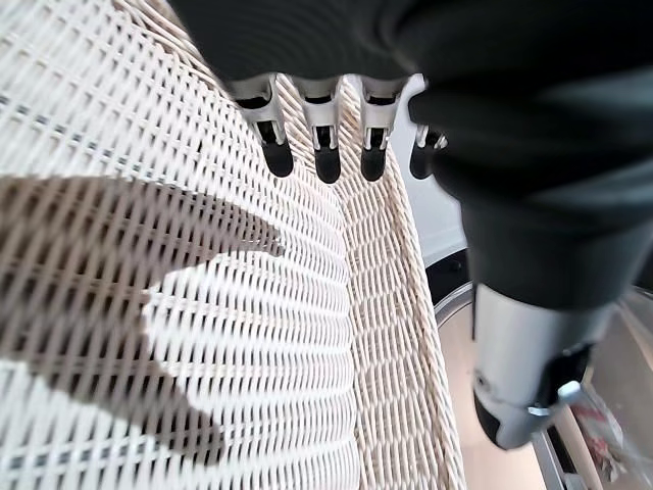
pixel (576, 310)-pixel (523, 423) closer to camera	pixel (576, 310)
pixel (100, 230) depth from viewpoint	4.4 inches
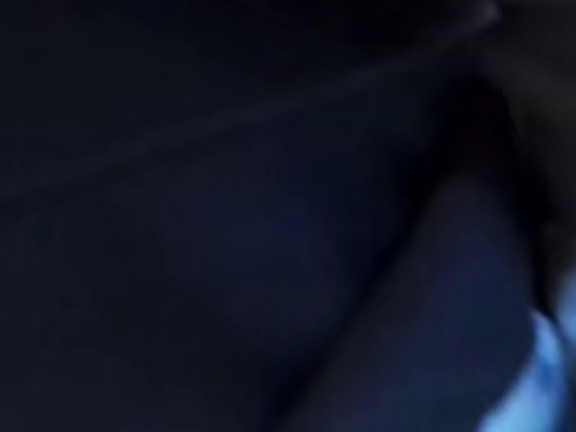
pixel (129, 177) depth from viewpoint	3.4 inches
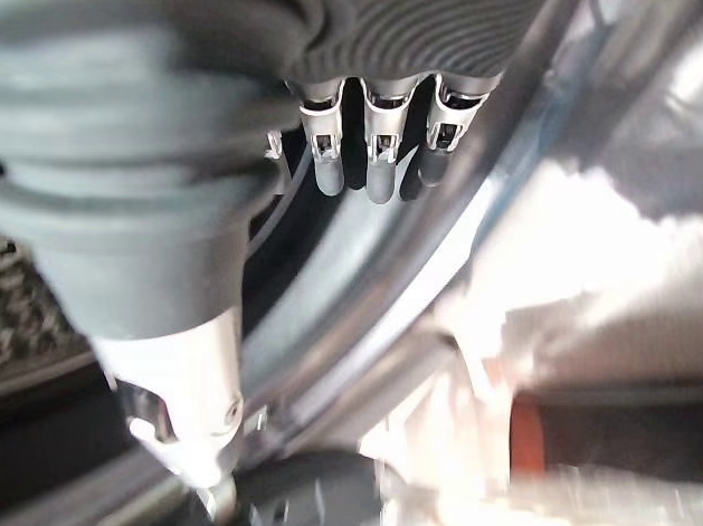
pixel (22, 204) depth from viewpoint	2.0 inches
